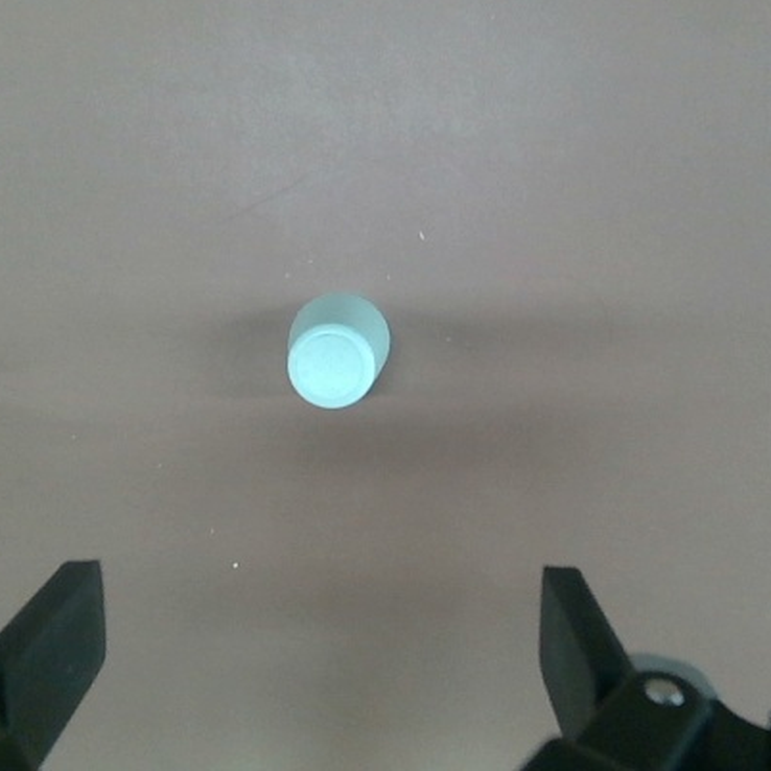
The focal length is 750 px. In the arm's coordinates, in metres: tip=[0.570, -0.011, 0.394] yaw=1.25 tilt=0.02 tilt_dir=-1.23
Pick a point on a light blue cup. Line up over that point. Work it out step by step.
Light blue cup: pixel (338, 334)
Spot straight below the gripper: (366, 342)
Offset right in the image ≈ -0.018 m
Offset up in the image ≈ 0.007 m
Image right, in the arm's axes = (cos(yaw), sin(yaw)) = (cos(1.25), sin(1.25)) = (0.315, 0.949)
Image up, in the arm's axes = (-sin(yaw), cos(yaw)) = (-0.949, 0.315)
Move = offset right × image right + offset up × image up = -0.018 × (0.315, 0.949) + 0.007 × (-0.949, 0.315) = (-0.012, -0.015) m
Goal = tip + move = (0.570, -0.011) + (-0.012, -0.015) = (0.558, -0.026) m
Length of the move = √((-0.012)² + (-0.015)²) = 0.019 m
Lined up already (within 0.02 m)? 0.019 < 0.02, so yes
